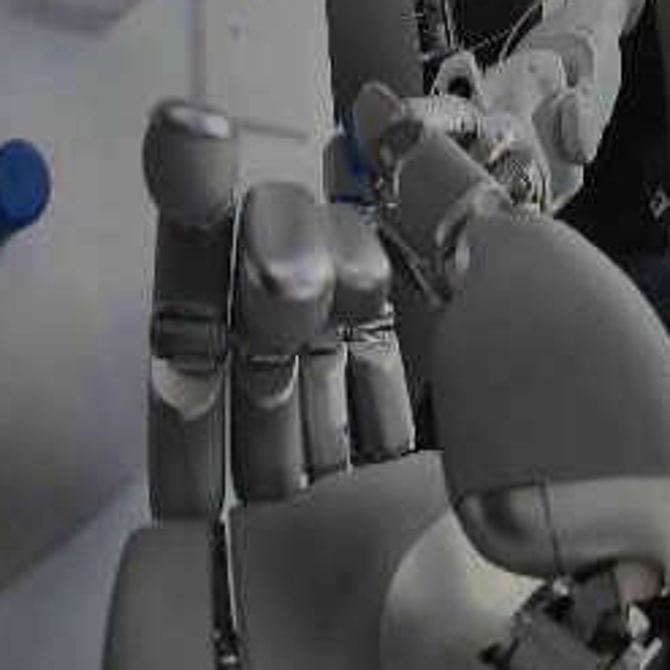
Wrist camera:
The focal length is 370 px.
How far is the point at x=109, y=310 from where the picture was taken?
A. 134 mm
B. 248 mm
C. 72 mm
A
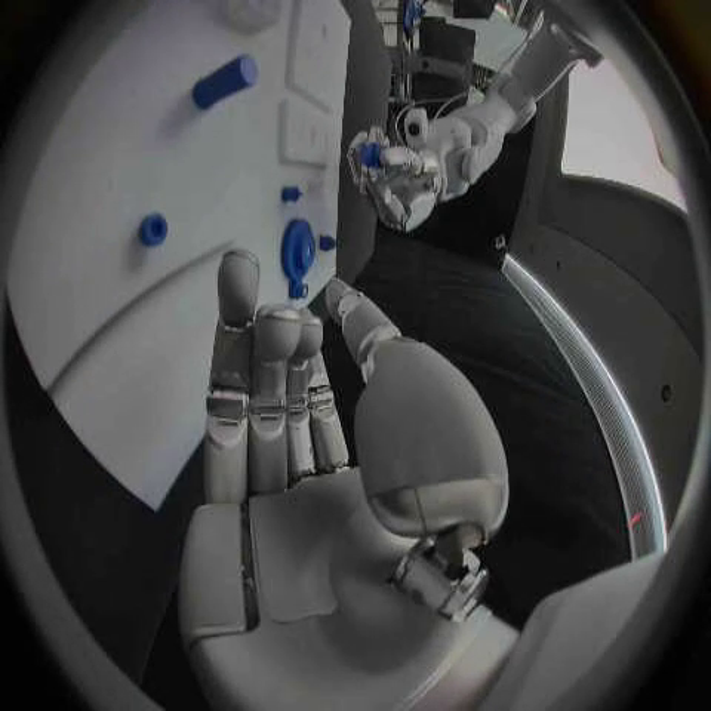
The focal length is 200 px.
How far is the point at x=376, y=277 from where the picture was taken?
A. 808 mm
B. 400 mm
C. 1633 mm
C
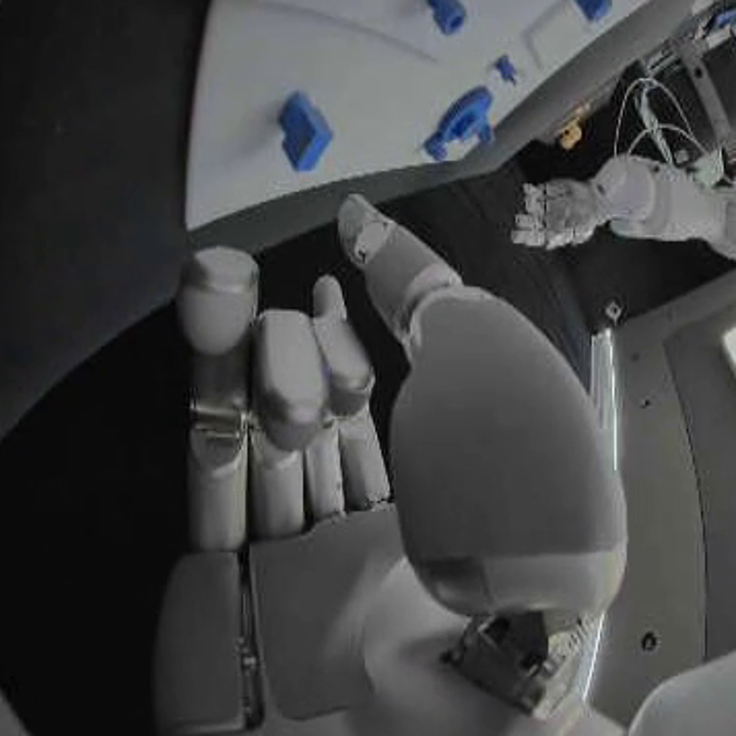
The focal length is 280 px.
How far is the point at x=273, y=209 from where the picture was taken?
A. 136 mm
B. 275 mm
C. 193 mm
C
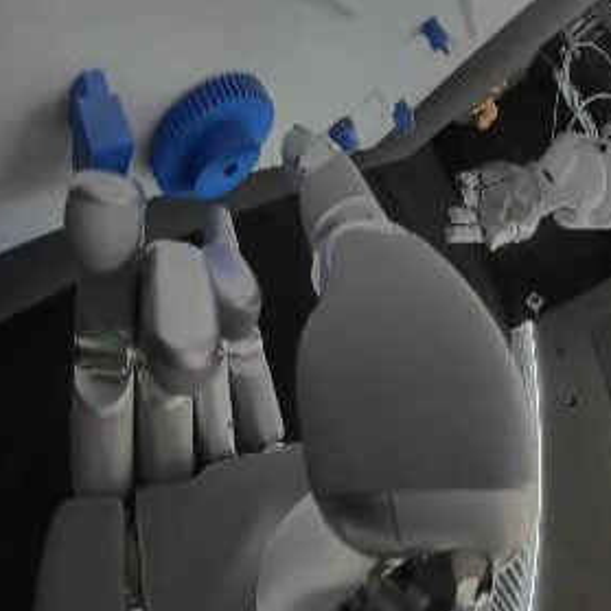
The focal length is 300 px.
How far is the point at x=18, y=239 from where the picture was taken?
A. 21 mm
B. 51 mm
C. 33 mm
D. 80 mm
D
